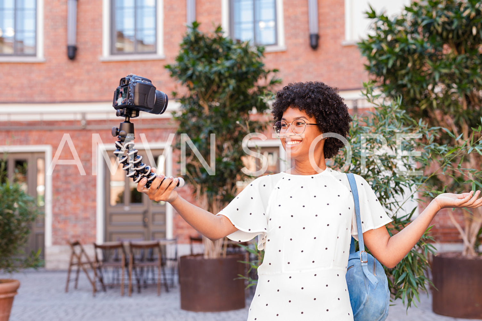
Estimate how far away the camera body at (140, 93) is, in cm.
140.2
